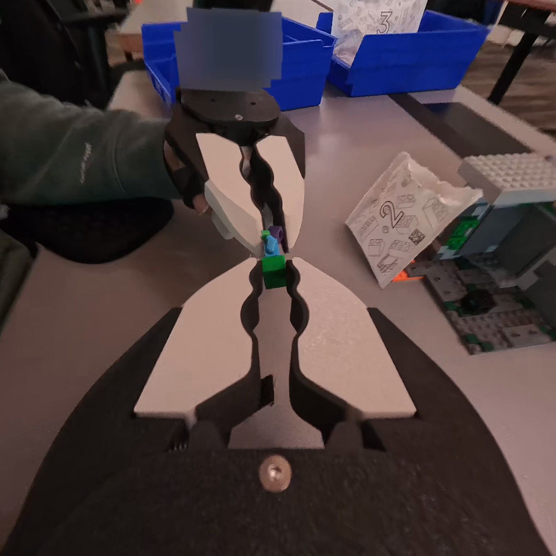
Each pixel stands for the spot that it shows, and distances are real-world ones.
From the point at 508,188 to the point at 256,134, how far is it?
7.36 inches

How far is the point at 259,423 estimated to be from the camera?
0.187 m

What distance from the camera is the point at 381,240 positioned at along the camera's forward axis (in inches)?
10.46

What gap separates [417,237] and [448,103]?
51.9 centimetres

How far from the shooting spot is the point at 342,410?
0.211 ft

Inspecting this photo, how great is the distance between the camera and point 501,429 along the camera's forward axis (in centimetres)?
18.9

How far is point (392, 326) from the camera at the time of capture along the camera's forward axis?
88 mm

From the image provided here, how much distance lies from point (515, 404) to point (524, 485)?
0.167ft

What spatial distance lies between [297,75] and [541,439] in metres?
0.558

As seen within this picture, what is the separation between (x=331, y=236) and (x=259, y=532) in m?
0.285

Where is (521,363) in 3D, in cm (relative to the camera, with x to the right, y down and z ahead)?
(19.2, 6.7, 21.9)

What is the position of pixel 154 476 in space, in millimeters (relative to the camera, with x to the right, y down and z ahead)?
(-22, 35, 49)

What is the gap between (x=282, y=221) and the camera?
0.169m

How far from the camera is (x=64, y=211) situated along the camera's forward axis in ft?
0.953

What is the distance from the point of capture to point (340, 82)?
589mm

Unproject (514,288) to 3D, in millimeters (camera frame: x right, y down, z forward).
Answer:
(222, 9, 262)

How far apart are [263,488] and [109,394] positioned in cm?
4.4

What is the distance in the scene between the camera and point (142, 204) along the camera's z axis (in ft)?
1.012
